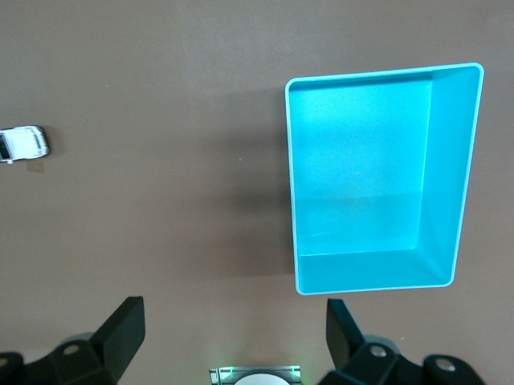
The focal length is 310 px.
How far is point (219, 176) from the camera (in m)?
0.529
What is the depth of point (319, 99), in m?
0.482
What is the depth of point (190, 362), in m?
0.667
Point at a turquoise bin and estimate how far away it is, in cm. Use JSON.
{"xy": [381, 140], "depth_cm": 50.1}
